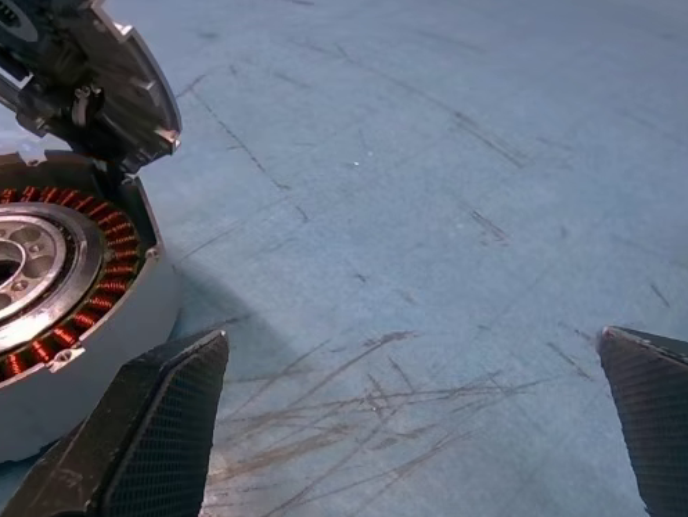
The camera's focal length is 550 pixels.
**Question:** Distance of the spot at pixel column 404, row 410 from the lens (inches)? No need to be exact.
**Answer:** It's roughly 6 inches from the lens.

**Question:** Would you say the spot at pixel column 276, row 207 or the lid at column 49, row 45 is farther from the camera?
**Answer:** The more distant is the spot at pixel column 276, row 207.

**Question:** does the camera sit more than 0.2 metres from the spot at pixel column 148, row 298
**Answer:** No.

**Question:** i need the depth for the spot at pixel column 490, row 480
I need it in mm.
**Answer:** Its depth is about 127 millimetres.

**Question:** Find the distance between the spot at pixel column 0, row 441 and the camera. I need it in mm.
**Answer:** Looks like 121 millimetres.

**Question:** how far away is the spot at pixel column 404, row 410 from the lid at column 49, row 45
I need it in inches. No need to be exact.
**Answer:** Roughly 5 inches.

